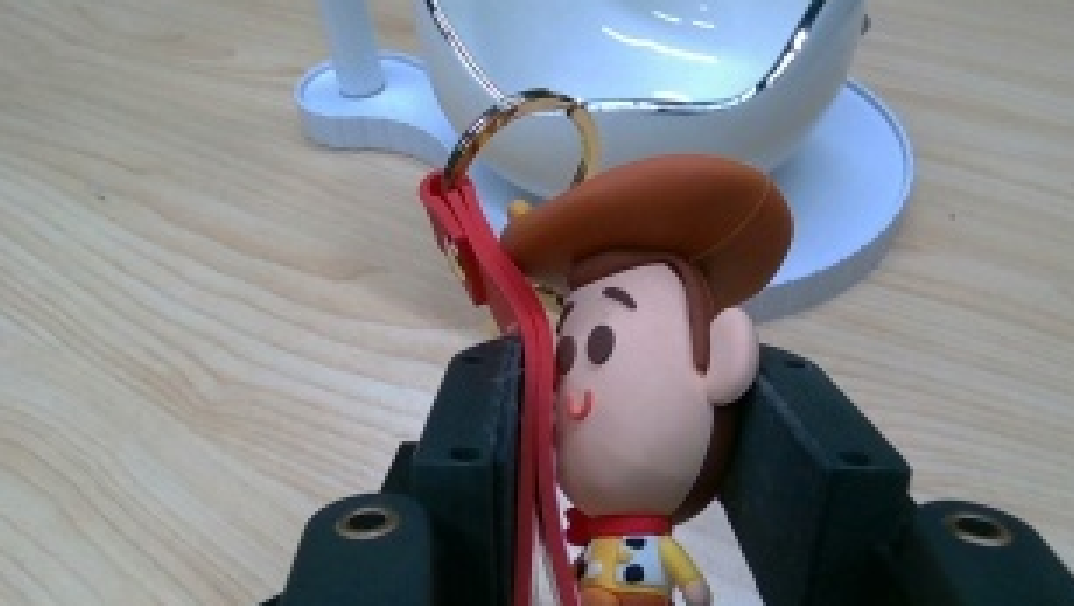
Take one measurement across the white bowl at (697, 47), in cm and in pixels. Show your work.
Physical size ≈ 12.0 cm
Opposite edges: (428, 63), (848, 63)
Size in the image = 848 − 428 = 420 px
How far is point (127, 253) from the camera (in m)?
0.29
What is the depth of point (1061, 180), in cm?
28.1
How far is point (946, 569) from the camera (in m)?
0.06
